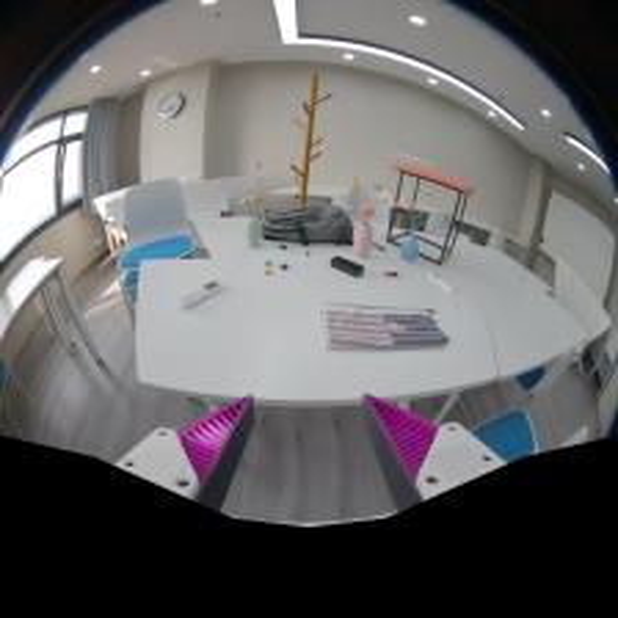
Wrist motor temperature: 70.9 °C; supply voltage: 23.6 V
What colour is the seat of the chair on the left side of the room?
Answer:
The chair's seat is blue.
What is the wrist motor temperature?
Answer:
70.9 °C
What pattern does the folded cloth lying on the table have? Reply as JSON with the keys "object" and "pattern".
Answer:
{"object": "folded cloth", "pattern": "stripes"}
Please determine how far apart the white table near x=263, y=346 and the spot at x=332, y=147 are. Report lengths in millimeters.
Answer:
Roughly 2940 mm
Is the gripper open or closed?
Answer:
The gripper is open, with a wide gap between its two fingers.
